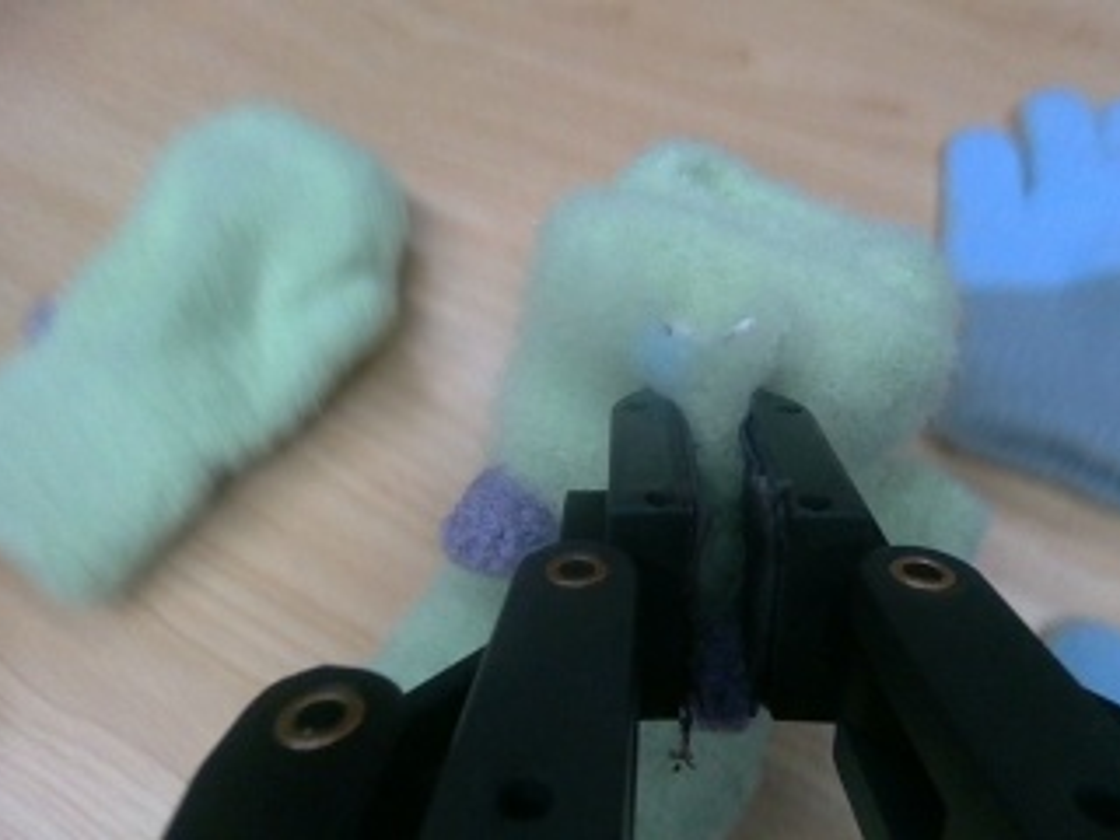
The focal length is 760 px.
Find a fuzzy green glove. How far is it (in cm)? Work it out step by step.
Location: (229, 306)
Opposite edges: (3, 554), (356, 147)
Size in the image = √((356 − 3)² + (554 − 147)²) = 539 px
True size ≈ 10.9 cm
Depth = focal length × true size ÷ size in the image = 760 × 10.9 ÷ 539 = 15.4 cm
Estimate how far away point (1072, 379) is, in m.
0.161
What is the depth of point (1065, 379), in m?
0.160
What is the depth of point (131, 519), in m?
0.145
